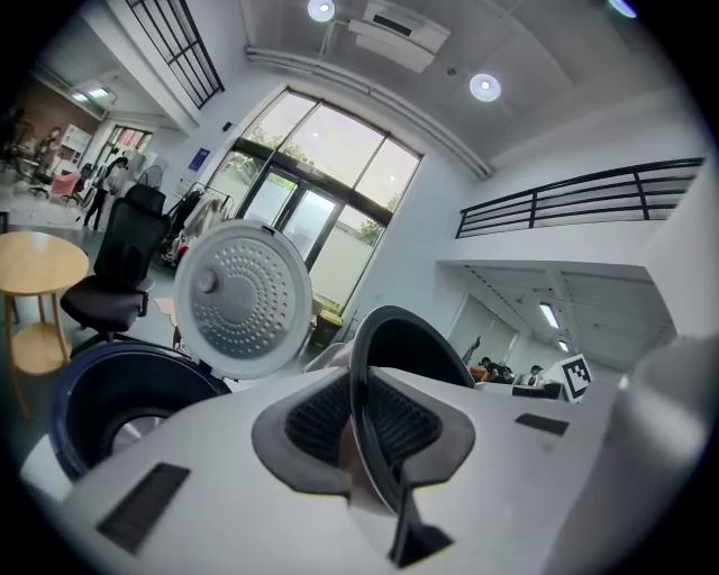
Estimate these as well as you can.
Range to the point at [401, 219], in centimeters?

344.3 centimeters

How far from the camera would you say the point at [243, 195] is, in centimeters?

292.6 centimeters

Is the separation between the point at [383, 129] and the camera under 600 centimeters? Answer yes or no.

yes

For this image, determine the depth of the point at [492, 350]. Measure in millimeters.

4392 millimeters

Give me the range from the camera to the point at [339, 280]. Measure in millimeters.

3536 millimeters

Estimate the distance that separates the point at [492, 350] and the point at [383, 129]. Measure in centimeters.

703.4 centimeters

